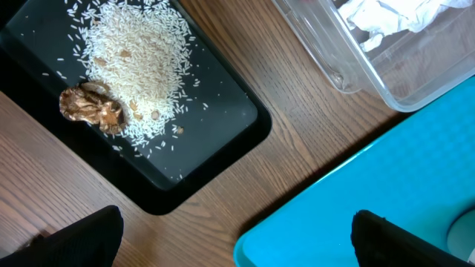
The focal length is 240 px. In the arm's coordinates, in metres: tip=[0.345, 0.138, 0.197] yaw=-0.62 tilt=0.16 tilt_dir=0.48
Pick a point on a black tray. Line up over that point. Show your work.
Black tray: pixel (226, 129)
Going straight down, the gripper lands at: (226, 110)
Gap right in the picture ≈ 0.000 m
Gap up in the picture ≈ -0.024 m
Picture right, in the arm's axes = (cos(yaw), sin(yaw)) = (cos(-0.62), sin(-0.62)) = (0.814, -0.581)
Picture up, in the arm's axes = (-sin(yaw), cos(yaw)) = (0.581, 0.814)
Move = gap right × picture right + gap up × picture up = 0.000 × (0.814, -0.581) + (-0.024) × (0.581, 0.814) = (-0.014, -0.020) m
New position = tip + move = (0.345, 0.138) + (-0.014, -0.020) = (0.331, 0.118) m
Length of the move = √((-0.014)² + (-0.020)²) = 0.024 m
Lined up before moving (within 0.02 m)? 0.024 ≥ 0.02, so no
